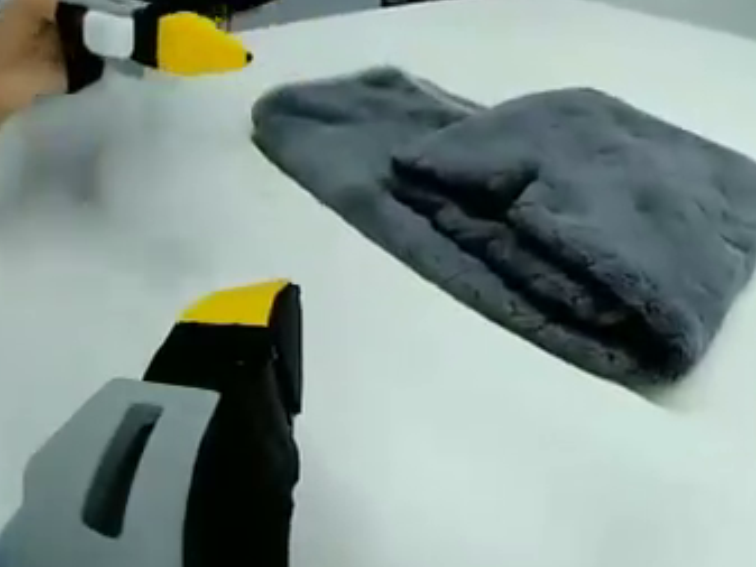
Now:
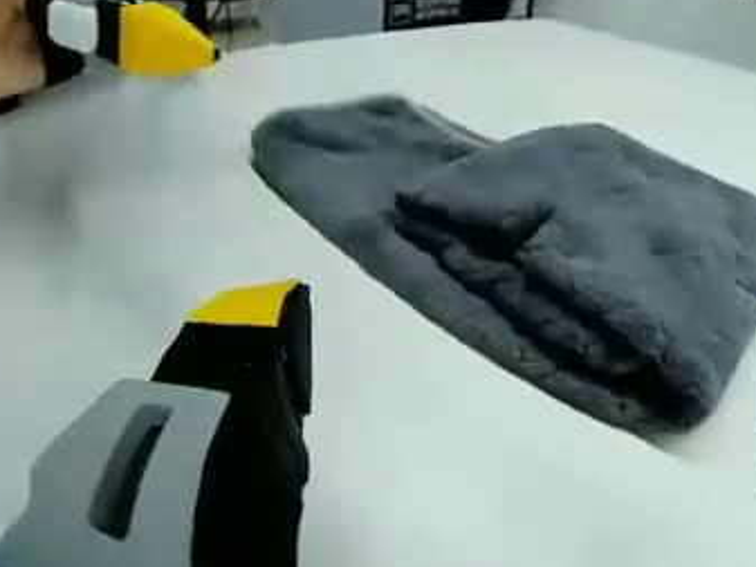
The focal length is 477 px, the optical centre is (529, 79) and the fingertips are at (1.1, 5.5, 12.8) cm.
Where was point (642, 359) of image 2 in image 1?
[627, 310]
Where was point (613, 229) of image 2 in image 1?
[599, 188]
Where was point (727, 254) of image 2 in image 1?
[713, 211]
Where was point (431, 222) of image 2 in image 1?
[425, 186]
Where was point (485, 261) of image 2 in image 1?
[478, 220]
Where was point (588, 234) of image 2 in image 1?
[574, 191]
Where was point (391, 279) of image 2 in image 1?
[388, 241]
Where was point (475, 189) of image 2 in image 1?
[463, 151]
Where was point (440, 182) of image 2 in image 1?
[432, 147]
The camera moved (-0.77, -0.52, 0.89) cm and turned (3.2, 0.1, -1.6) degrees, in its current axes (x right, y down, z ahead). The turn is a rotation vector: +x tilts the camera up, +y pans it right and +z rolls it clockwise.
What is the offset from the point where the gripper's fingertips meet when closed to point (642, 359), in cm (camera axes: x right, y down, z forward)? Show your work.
In image 1: (627, 310)
Lens distortion: too large to triangulate
Depth by eye ~ 15.8 cm
Right of the camera ~ 4.4 cm
Down from the camera ~ 10.9 cm
Offset = (right, down, depth) - fingertips = (4.4, 10.9, 15.8) - (1.1, 5.5, 12.8) = (3.3, 5.4, 3.0) cm
Between the fingers? no
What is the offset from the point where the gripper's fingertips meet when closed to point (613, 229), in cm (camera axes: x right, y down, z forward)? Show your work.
In image 1: (599, 188)
Lens distortion: too large to triangulate
Depth by eye ~ 23.7 cm
Right of the camera ~ 4.4 cm
Down from the camera ~ 7.9 cm
Offset = (right, down, depth) - fingertips = (4.4, 7.9, 23.7) - (1.1, 5.5, 12.8) = (3.3, 2.4, 10.9) cm
Between the fingers? no
